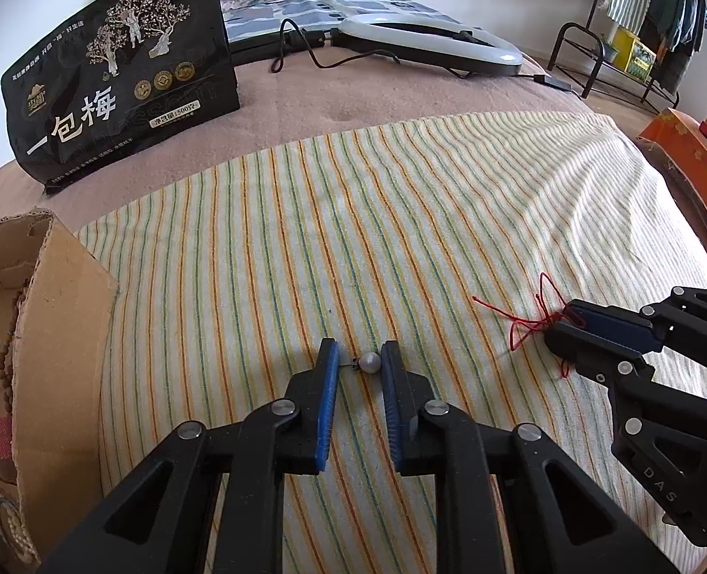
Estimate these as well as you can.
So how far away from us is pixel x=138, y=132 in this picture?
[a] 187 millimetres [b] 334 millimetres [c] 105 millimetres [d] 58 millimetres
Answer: [a] 187 millimetres
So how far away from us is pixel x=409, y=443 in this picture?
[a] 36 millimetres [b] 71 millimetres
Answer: [b] 71 millimetres
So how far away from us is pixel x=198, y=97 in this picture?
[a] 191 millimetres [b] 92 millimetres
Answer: [a] 191 millimetres
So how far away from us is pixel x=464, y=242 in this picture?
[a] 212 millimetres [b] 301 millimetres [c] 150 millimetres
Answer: [c] 150 millimetres
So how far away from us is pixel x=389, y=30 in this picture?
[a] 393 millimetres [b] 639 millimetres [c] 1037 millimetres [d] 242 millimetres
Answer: [d] 242 millimetres
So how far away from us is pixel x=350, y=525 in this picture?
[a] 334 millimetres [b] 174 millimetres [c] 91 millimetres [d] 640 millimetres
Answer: [c] 91 millimetres
